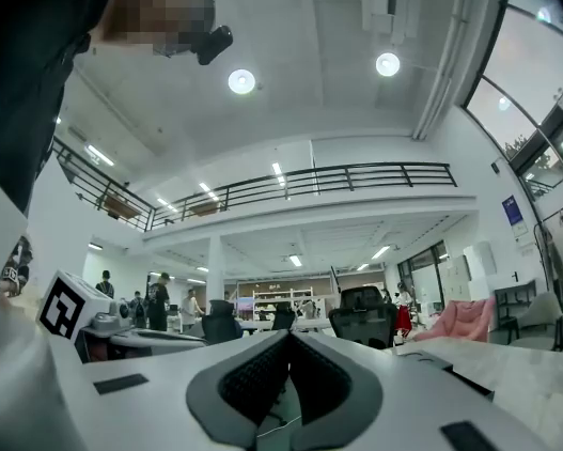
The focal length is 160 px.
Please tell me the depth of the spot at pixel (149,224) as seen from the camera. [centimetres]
416.5
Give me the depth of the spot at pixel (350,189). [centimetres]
296.9
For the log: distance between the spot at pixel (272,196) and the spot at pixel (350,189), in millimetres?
1579
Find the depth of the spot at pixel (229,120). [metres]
4.041
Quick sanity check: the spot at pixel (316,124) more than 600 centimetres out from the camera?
No.
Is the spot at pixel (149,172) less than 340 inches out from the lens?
Yes.
